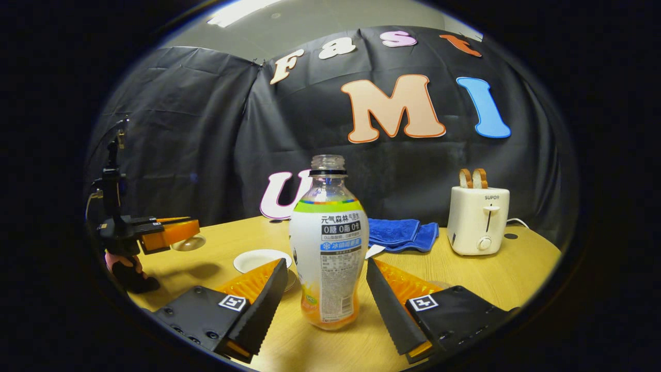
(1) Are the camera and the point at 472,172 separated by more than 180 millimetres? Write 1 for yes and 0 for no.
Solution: 1
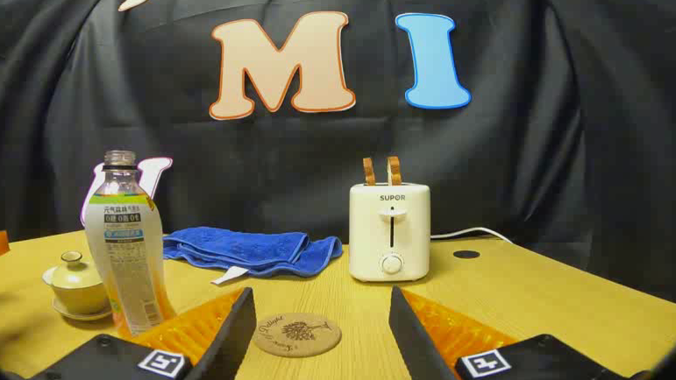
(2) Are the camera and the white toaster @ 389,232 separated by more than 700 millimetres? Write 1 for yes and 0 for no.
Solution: 0
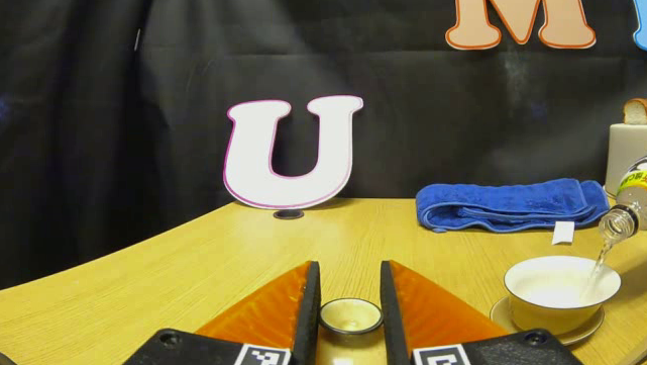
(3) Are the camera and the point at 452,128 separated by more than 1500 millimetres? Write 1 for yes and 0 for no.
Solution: 0
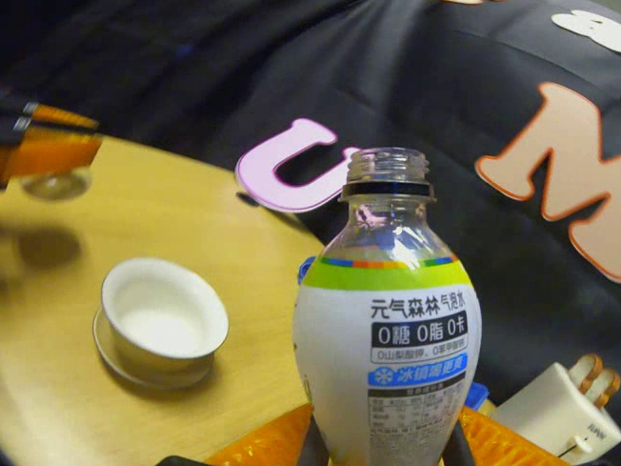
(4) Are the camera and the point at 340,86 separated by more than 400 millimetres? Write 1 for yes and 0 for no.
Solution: 1
